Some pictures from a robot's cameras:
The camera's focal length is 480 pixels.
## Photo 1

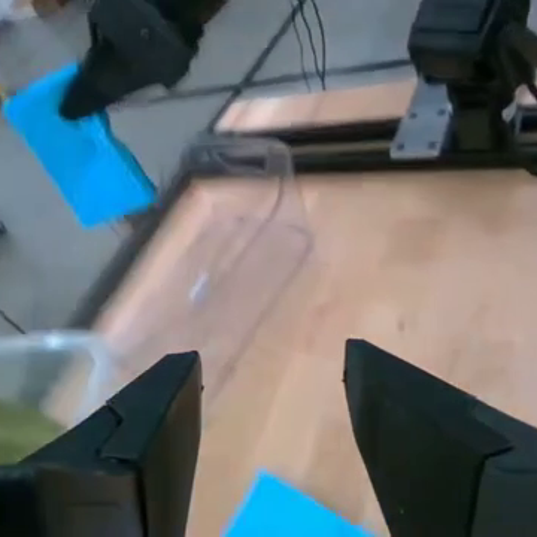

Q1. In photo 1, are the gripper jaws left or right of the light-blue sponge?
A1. right

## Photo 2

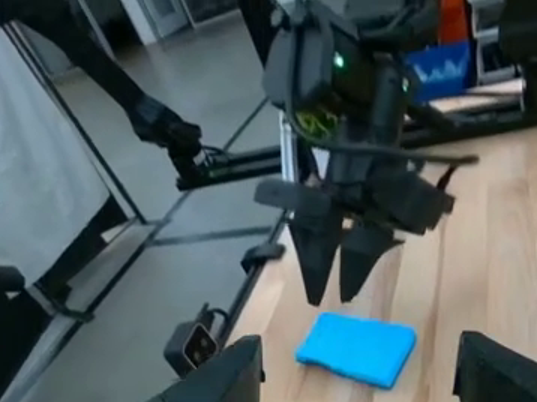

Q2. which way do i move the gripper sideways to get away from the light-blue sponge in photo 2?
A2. left

